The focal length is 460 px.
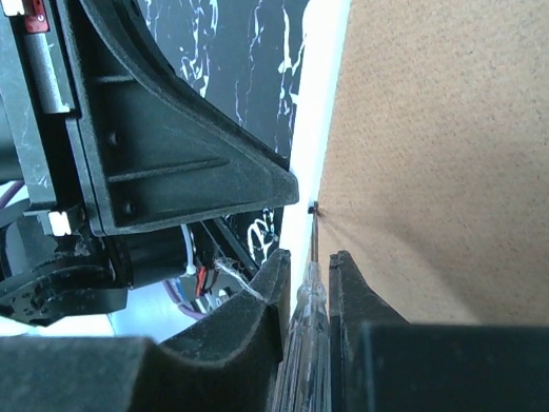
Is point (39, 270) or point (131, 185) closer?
point (131, 185)

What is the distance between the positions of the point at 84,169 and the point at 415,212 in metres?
0.127

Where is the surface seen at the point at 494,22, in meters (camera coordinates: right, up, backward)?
(0.061, 0.051, -0.120)

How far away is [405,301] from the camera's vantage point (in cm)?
17.2

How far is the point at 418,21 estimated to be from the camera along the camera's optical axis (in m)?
0.141

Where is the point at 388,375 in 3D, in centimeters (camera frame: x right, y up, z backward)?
(0.8, -1.2, -3.2)

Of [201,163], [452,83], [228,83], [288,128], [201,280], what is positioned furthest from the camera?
[201,280]

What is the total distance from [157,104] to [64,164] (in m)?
0.042

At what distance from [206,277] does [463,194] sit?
0.961 feet

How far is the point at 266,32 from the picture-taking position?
0.254 meters

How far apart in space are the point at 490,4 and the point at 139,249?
12.17 inches

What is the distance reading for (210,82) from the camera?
32.8 cm

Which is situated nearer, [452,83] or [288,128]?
[452,83]

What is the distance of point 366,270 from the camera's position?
0.617ft

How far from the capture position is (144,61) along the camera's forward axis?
0.628ft

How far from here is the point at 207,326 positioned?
0.086 metres

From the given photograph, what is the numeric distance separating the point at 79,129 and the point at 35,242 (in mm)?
176

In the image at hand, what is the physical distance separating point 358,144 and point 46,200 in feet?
0.396

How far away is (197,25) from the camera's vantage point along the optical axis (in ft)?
1.072

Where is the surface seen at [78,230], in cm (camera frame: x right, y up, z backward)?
(-7.6, -1.0, -19.2)

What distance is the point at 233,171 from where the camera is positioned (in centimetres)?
20.2

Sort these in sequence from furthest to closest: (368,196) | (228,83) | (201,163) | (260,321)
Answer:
1. (228,83)
2. (201,163)
3. (368,196)
4. (260,321)
